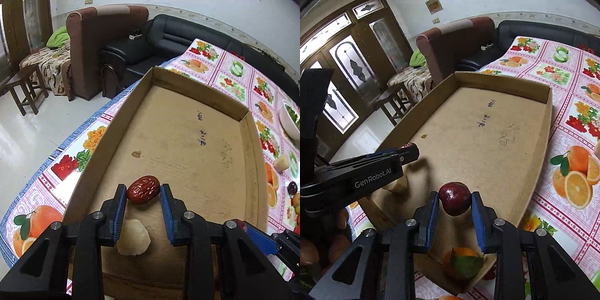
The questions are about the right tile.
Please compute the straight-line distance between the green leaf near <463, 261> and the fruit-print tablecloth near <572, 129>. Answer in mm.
Approximately 227 millimetres.
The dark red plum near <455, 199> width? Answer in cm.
About 2.6 centimetres.
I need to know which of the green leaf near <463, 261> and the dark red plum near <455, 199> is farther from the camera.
Probably the dark red plum.
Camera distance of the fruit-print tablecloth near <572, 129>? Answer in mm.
Looks like 160 millimetres.
